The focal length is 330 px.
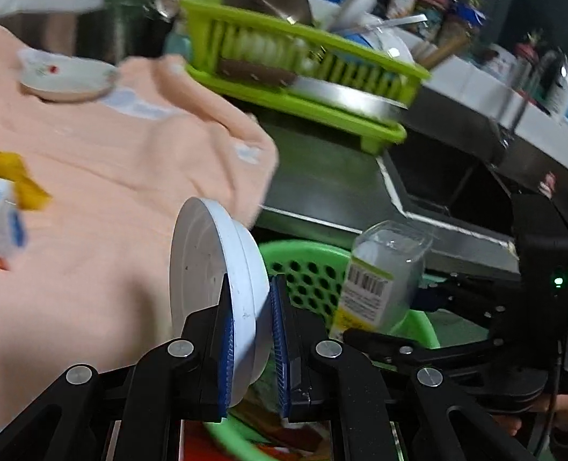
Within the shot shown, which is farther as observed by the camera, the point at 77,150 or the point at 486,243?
the point at 486,243

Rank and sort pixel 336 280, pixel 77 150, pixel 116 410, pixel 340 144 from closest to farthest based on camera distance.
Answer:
pixel 116 410, pixel 77 150, pixel 336 280, pixel 340 144

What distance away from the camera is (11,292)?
18.4cm

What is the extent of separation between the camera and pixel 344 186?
0.459m

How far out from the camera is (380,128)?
1.672ft

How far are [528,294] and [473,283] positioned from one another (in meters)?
0.103

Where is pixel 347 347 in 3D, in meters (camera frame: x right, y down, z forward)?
(0.017, 0.031, 0.083)

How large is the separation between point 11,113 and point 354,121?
51.9 cm

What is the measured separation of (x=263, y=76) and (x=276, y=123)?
0.106 m

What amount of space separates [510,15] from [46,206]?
3.863 ft

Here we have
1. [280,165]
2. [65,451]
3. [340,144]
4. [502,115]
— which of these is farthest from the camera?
[502,115]

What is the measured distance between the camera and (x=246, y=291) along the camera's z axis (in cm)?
10.6

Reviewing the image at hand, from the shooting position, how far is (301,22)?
466mm

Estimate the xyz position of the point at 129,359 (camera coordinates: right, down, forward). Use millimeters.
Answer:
(-102, 91, 196)

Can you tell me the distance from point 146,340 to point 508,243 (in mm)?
579

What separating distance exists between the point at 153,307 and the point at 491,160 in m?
0.964

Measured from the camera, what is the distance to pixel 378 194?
473 millimetres

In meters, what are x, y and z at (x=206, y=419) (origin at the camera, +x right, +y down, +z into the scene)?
(-0.017, 0.046, 0.069)

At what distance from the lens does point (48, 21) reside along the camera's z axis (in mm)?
442

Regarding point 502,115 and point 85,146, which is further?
point 502,115

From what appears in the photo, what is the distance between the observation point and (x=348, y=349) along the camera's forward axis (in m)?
0.082

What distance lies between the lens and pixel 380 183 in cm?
50.2

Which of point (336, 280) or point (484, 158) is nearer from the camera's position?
point (336, 280)
